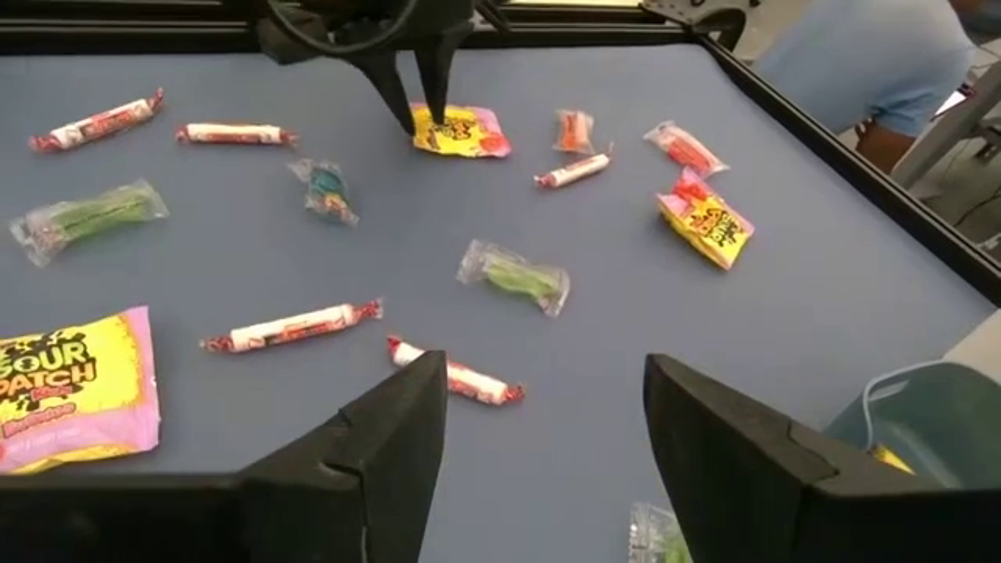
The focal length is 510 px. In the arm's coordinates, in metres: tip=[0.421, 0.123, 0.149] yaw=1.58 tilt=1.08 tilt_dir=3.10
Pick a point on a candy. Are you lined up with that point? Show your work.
Candy: at (78, 376)
Going straight down, the gripper lands at: (491, 555)
Gap right in the image ≈ -0.193 m
Gap up in the image ≈ 0.062 m
Image right, in the arm's axes = (cos(yaw), sin(yaw)) = (cos(1.58), sin(1.58)) = (-0.009, 1.000)
Image up, in the arm's axes = (-sin(yaw), cos(yaw)) = (-1.000, -0.009)
Move = gap right · image right + gap up · image up = -0.193 · (-0.009, 1.000) + 0.062 · (-1.000, -0.009) = (-0.060, -0.194) m
Target = tip + move = (0.421, 0.123) + (-0.060, -0.194) = (0.361, -0.071) m
Distance to move = √((-0.060)² + (-0.194)²) = 0.203 m
Lined up (within 0.02 m)? 0.203 ≥ 0.02, so no
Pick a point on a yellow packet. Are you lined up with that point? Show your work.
Yellow packet: at (699, 216)
Going straight down, the gripper lands at: (491, 555)
Gap right in the image ≈ 0.157 m
Gap up in the image ≈ 0.243 m
Image right, in the arm's axes = (cos(yaw), sin(yaw)) = (cos(1.58), sin(1.58)) = (-0.009, 1.000)
Image up, in the arm's axes = (-sin(yaw), cos(yaw)) = (-1.000, -0.009)
Move = gap right · image right + gap up · image up = 0.157 · (-0.009, 1.000) + 0.243 · (-1.000, -0.009) = (-0.244, 0.155) m
Target = tip + move = (0.421, 0.123) + (-0.244, 0.155) = (0.177, 0.278) m
Distance to move = √((-0.244)² + 0.155²) = 0.289 m
Lined up (within 0.02 m)? 0.289 ≥ 0.02, so no
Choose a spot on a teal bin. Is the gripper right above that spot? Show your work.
Teal bin: at (926, 408)
Going straight down, the gripper lands at: (491, 555)
Gap right in the image ≈ 0.249 m
Gap up in the image ≈ 0.081 m
Image right, in the arm's axes = (cos(yaw), sin(yaw)) = (cos(1.58), sin(1.58)) = (-0.009, 1.000)
Image up, in the arm's axes = (-sin(yaw), cos(yaw)) = (-1.000, -0.009)
Move = gap right · image right + gap up · image up = 0.249 · (-0.009, 1.000) + 0.081 · (-1.000, -0.009) = (-0.083, 0.248) m
Target = tip + move = (0.421, 0.123) + (-0.083, 0.248) = (0.338, 0.371) m
Distance to move = √((-0.083)² + 0.248²) = 0.262 m
Lined up (within 0.02 m)? 0.262 ≥ 0.02, so no
